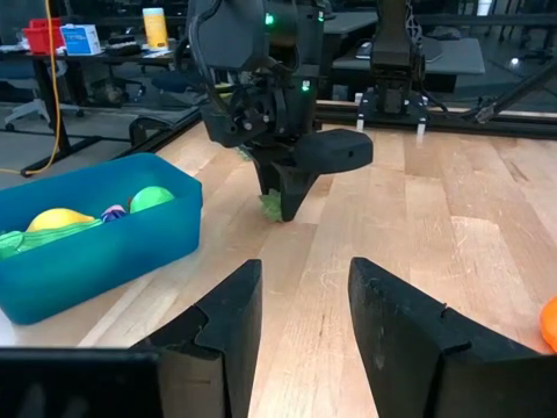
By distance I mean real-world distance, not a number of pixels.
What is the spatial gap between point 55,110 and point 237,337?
3.01m

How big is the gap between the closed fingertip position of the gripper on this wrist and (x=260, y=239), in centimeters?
27.4

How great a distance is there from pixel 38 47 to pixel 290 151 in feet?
7.92

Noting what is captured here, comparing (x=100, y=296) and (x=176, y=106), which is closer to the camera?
(x=100, y=296)

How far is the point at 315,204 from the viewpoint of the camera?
17.42 inches

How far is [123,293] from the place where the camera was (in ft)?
1.02

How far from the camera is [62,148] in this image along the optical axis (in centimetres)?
273.0

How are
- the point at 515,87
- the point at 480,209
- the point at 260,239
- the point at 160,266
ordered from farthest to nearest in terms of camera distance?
the point at 515,87, the point at 480,209, the point at 260,239, the point at 160,266

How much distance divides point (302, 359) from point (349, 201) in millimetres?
236

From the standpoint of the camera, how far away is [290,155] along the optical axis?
1.183 feet

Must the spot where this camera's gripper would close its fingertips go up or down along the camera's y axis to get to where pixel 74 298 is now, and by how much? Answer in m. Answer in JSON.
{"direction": "down", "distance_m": 0.052}

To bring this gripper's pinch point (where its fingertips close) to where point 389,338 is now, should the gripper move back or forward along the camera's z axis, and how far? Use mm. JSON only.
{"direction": "back", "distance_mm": 36}

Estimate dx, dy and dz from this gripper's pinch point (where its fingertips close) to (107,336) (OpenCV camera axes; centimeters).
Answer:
(-13.2, 7.2, 15.8)

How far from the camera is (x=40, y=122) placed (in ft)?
11.22

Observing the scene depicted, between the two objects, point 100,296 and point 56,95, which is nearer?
point 100,296

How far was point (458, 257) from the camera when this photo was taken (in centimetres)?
35.6

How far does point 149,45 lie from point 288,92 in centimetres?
209.7

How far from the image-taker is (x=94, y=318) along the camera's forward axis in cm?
28.6

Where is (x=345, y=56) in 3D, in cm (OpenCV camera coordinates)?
(17.3, -39.7, 98.4)

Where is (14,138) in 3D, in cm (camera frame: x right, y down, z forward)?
(-220.3, -58.7, 305.3)

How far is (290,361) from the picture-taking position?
253mm

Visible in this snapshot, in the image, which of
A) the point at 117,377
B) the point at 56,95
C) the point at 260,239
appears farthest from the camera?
the point at 56,95

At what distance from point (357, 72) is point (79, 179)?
0.74 meters

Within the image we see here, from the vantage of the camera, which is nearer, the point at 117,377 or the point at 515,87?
the point at 117,377

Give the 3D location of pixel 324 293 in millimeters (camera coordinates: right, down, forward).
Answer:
(38, 70, 312)

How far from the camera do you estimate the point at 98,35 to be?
2044 mm

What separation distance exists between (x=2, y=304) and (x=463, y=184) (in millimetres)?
504
